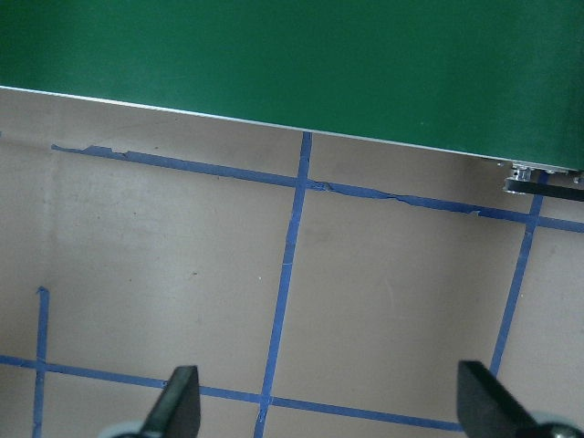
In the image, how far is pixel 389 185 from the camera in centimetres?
42.7

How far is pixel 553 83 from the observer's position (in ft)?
1.122

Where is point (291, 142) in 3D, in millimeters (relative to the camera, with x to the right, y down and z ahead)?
(-2, -76, 420)

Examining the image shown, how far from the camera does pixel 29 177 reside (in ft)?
1.399

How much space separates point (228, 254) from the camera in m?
0.440

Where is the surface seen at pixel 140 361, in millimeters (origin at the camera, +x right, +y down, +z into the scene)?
(-166, 155, 460)

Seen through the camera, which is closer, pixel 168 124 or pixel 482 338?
pixel 168 124

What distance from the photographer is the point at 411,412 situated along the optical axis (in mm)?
469

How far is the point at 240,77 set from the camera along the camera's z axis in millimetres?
341

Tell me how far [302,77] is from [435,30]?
112mm

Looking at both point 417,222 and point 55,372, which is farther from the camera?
point 55,372

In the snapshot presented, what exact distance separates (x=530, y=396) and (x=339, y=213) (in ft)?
0.971

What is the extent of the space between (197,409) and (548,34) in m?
0.372

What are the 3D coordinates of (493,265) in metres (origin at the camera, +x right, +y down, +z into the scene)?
(0.207, 0.049, 0.441)

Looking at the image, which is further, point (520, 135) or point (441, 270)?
point (441, 270)

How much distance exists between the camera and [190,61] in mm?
339

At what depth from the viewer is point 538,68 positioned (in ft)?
1.118

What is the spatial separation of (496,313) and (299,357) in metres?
0.215

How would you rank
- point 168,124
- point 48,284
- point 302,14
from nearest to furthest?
point 302,14
point 168,124
point 48,284

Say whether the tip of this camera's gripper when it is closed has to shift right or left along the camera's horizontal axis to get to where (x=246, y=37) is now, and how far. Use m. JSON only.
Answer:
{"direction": "left", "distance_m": 0.049}

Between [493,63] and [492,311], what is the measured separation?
0.253 m

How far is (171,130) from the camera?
0.419 meters

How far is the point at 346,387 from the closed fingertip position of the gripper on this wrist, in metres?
0.333

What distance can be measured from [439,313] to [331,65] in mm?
278

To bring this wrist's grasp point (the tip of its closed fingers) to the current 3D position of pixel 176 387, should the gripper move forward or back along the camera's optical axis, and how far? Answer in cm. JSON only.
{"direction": "back", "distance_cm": 3.2}

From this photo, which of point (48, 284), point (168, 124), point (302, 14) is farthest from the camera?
point (48, 284)

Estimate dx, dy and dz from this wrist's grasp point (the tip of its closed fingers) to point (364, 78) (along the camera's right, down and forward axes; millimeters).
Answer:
(45, -170, 181)
